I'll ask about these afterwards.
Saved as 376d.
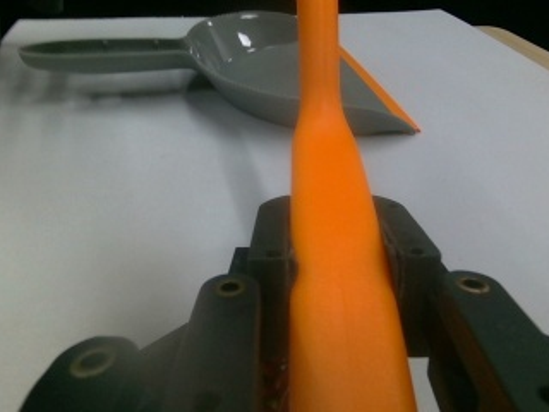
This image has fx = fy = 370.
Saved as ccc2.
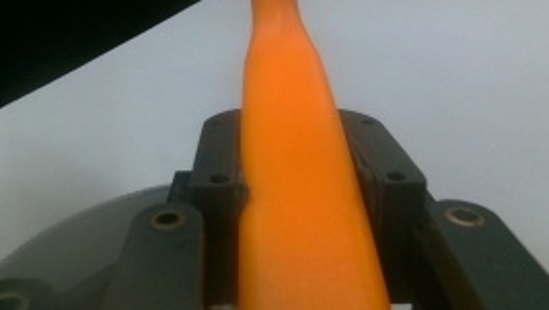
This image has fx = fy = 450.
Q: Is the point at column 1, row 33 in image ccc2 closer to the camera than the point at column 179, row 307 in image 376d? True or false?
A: false
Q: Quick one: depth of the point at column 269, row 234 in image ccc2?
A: 7.4 centimeters
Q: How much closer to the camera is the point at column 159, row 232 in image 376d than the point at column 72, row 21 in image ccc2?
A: 54.7 centimeters
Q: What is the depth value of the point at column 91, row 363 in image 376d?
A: 5.9 centimeters
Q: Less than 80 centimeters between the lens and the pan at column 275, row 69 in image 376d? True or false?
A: true
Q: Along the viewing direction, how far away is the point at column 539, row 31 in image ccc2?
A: 30.7 centimeters
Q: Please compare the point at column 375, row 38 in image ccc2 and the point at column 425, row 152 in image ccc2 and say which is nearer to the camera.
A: the point at column 425, row 152 in image ccc2
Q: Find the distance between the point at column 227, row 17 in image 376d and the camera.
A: 32.3 centimeters
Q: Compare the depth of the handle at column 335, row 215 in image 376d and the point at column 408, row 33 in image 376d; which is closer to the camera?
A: the handle at column 335, row 215 in image 376d
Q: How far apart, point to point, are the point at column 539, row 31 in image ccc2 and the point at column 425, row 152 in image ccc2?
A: 15.0 centimeters
